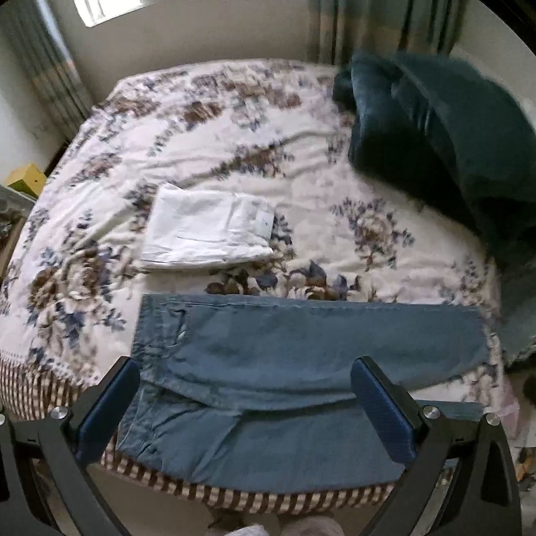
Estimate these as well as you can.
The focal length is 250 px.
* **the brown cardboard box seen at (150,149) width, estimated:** not found
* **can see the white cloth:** yep
